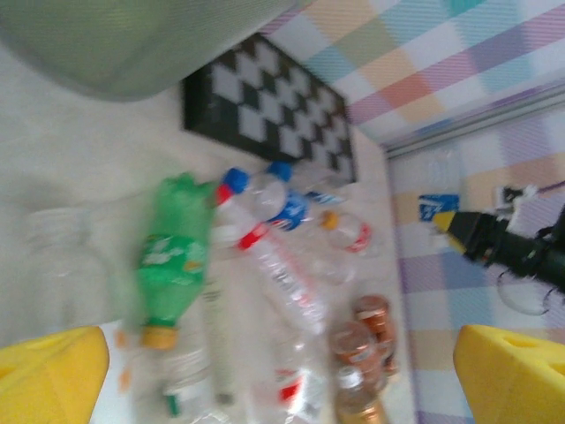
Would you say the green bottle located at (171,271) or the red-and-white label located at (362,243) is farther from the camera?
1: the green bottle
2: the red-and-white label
2
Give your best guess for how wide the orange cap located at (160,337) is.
19mm
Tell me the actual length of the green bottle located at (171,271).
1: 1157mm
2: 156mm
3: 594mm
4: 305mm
2
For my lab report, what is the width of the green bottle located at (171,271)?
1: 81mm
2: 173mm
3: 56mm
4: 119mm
3
